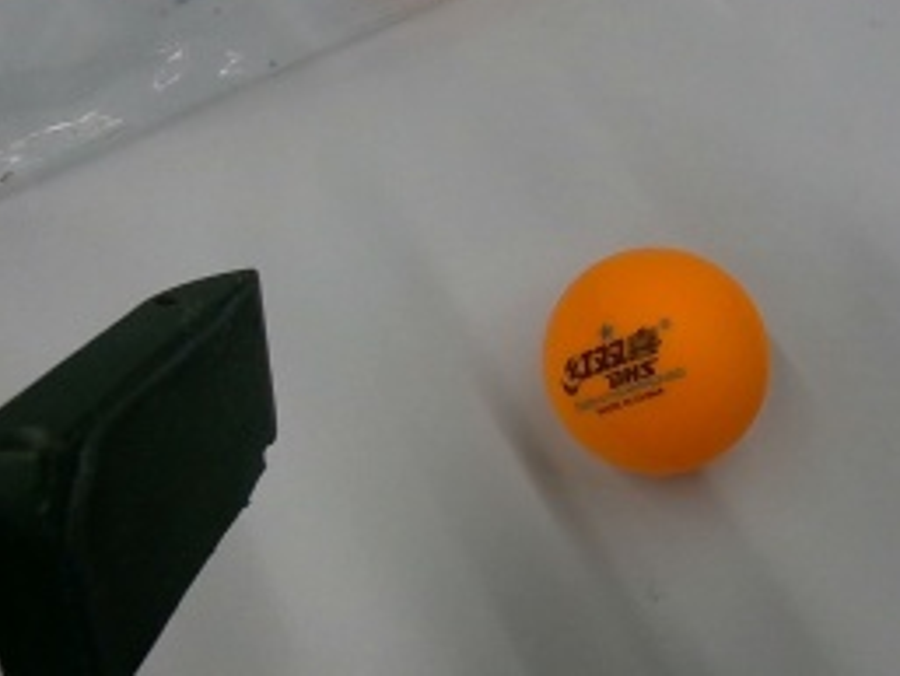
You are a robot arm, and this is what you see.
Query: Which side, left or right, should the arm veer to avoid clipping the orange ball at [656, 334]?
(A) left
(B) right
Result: (A) left
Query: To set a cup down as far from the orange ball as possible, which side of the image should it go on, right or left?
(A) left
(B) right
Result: (A) left
